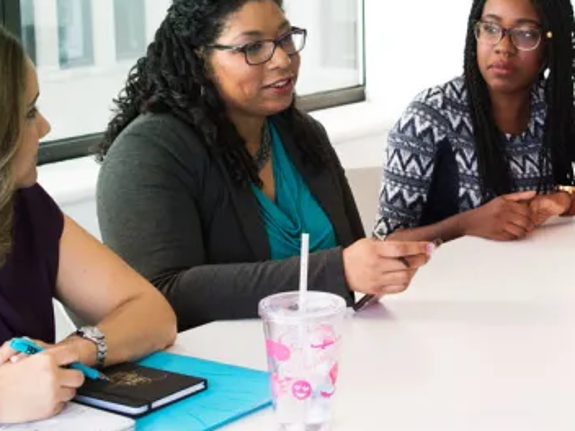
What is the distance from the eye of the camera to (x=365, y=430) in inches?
62.9

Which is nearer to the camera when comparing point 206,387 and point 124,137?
point 206,387

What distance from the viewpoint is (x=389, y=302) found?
215cm

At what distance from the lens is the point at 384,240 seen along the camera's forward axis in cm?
210

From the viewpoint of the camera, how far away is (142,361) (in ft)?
6.11

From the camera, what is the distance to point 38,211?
2.01m

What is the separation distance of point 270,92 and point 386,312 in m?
0.55

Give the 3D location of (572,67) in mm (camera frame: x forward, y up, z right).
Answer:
(3008, 315, 604)

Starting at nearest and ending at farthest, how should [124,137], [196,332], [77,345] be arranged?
[77,345] → [196,332] → [124,137]

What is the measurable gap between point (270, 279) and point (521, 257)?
508 mm

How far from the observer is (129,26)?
4384mm

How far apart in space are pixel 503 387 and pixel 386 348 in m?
0.23

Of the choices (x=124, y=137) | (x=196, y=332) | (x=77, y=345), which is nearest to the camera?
(x=77, y=345)

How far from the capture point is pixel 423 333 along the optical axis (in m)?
1.98

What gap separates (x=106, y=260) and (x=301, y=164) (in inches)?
27.6

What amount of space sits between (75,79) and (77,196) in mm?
661

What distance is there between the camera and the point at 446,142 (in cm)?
295

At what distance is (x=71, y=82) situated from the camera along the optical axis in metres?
4.20

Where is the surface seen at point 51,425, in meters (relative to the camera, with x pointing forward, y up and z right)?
(1.60, -0.23, -0.25)

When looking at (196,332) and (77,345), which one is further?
(196,332)

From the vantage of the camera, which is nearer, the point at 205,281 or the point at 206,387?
the point at 206,387

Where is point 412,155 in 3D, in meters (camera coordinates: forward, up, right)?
(2.93, 0.12, 0.26)

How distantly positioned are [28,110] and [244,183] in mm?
666
